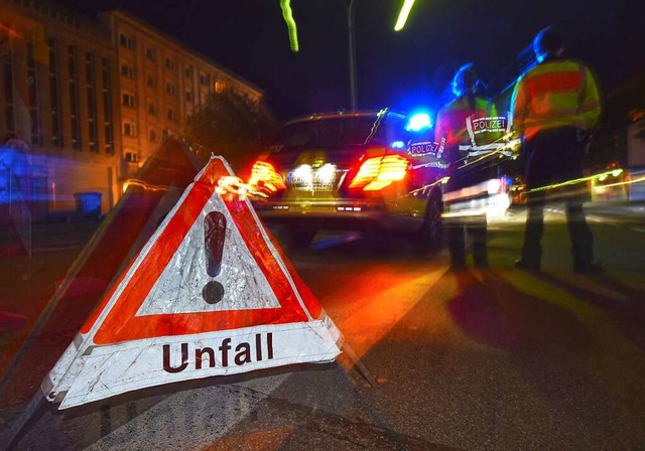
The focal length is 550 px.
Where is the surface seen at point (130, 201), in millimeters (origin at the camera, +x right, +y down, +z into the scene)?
(-2137, -264, 6102)

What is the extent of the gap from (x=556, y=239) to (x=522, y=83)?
337cm

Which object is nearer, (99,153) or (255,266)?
(255,266)

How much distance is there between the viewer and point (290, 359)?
264 centimetres

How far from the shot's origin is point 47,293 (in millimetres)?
5371

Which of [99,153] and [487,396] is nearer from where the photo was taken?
[487,396]

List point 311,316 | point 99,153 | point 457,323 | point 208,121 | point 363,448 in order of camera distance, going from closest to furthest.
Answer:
point 363,448 → point 311,316 → point 457,323 → point 208,121 → point 99,153

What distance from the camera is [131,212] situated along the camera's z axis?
7746 mm

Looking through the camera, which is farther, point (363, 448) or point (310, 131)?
point (310, 131)

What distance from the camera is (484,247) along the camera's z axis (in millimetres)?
6227

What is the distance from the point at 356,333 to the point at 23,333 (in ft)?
8.02

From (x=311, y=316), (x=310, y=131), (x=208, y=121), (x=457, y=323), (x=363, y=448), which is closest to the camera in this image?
(x=363, y=448)

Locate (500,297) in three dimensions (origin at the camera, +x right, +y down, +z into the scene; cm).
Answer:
(154, 63, 476)

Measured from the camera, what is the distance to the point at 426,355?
3.40m

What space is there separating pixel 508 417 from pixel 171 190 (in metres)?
2.94

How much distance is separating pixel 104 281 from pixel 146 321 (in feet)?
12.0

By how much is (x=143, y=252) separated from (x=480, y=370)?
1.96m

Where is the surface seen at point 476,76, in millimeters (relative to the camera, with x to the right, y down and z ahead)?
(1827, -1779, 6516)

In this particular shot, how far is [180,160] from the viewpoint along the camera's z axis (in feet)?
11.8

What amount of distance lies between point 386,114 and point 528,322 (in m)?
3.44

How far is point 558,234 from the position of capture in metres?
8.93

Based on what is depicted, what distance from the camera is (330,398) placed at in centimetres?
279

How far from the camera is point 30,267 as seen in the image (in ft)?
21.6
